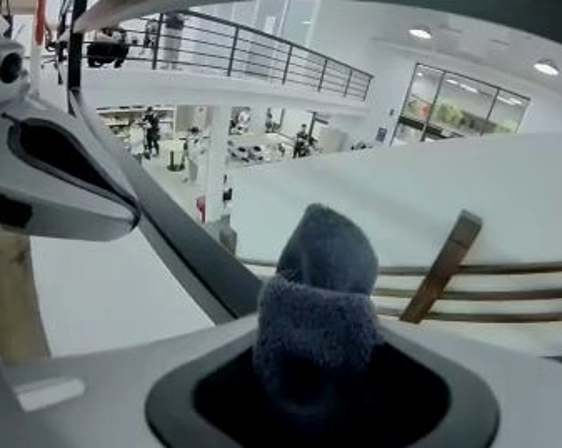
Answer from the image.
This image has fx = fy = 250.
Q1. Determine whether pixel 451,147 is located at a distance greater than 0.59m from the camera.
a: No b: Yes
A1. b

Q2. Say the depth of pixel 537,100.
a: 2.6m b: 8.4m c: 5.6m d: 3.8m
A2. d

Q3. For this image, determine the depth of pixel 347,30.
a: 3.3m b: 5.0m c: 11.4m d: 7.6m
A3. b

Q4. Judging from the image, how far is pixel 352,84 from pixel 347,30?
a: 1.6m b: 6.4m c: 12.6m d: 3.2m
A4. a

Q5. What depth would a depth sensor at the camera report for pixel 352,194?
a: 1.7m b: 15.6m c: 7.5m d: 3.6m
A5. a

